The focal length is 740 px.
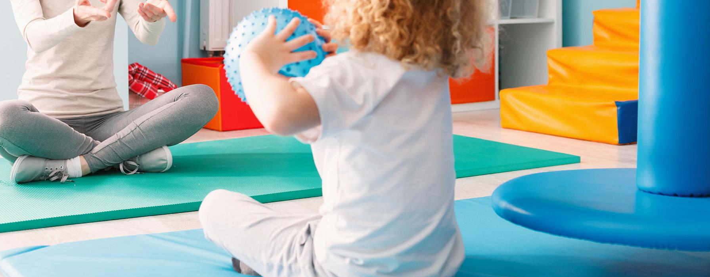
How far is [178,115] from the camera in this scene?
7.03 ft

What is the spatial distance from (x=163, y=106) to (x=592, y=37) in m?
2.49

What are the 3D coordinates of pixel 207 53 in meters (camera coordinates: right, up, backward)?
(-0.74, 0.43, -3.73)

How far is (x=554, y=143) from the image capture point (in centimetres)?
285

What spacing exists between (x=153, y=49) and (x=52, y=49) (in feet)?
4.79

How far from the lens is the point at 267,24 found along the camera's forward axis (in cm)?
102

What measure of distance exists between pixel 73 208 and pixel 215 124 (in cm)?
153

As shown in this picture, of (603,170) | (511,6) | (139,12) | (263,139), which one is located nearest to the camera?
(603,170)

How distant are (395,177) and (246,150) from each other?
164 centimetres

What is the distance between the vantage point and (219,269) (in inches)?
50.7

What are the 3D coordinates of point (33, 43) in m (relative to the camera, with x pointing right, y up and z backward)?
(-0.88, 0.26, -2.02)

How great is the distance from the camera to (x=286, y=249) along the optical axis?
1092mm

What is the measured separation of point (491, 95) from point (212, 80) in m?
1.56

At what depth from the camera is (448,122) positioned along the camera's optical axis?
103 cm

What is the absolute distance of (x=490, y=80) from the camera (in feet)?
13.1

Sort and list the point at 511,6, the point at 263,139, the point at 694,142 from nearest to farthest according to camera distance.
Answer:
the point at 694,142 → the point at 263,139 → the point at 511,6

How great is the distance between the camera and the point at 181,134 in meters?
2.19

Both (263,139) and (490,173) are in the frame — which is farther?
(263,139)

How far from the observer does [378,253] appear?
1.00 metres

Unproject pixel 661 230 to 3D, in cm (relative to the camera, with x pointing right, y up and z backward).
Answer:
(46, -14, -112)

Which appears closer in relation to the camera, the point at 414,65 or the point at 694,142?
the point at 414,65

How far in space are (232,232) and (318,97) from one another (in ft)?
1.19

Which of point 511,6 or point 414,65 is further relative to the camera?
point 511,6
